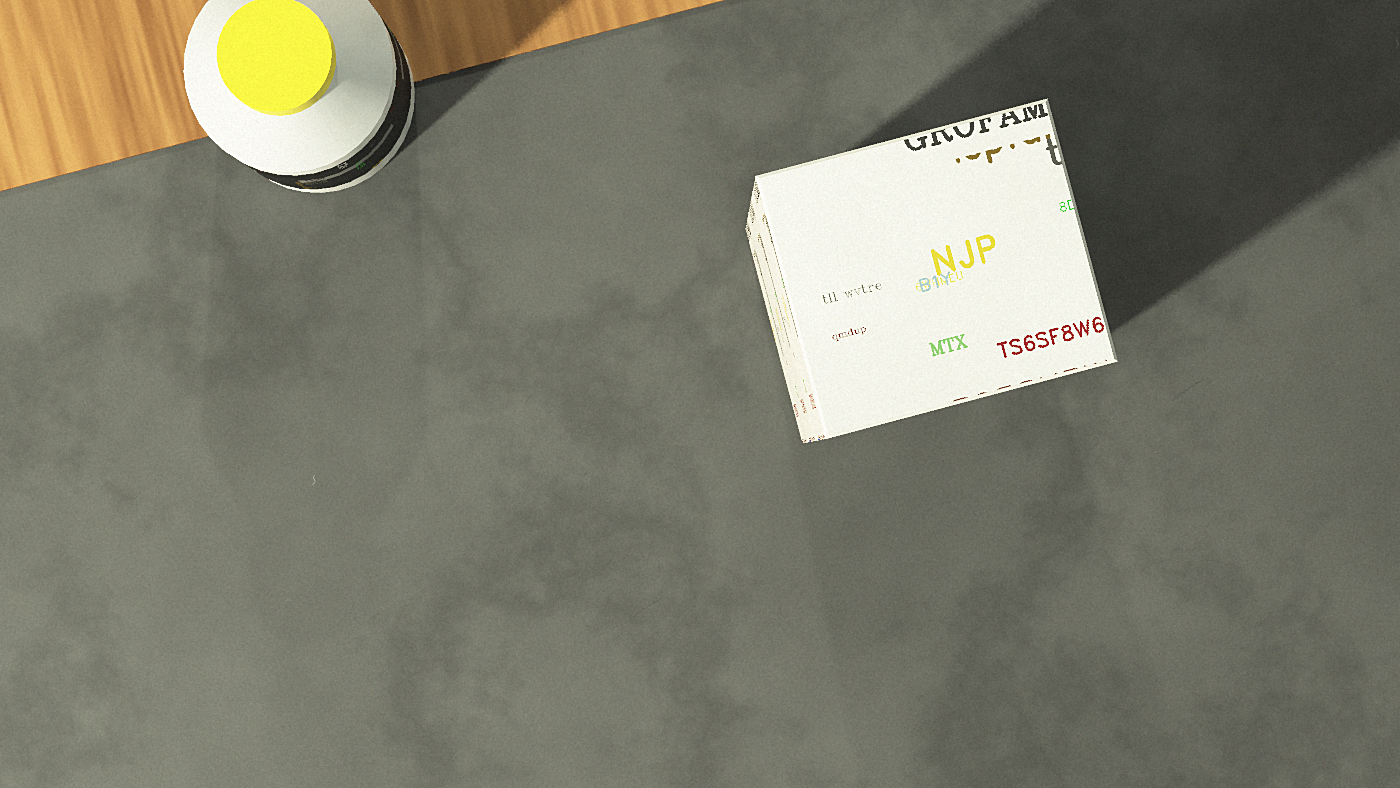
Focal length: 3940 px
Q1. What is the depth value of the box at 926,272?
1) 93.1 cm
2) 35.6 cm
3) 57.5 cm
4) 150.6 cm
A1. 1

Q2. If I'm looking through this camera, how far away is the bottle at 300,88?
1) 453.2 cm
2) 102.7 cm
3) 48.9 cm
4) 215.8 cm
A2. 2

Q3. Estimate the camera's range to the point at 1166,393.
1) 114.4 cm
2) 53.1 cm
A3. 1

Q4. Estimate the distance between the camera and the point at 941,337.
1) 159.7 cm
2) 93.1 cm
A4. 2

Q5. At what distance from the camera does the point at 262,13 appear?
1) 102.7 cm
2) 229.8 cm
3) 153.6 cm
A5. 1

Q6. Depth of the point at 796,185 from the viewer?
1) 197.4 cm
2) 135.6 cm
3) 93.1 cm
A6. 3

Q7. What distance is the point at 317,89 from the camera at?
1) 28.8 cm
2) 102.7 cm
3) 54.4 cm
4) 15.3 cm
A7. 2

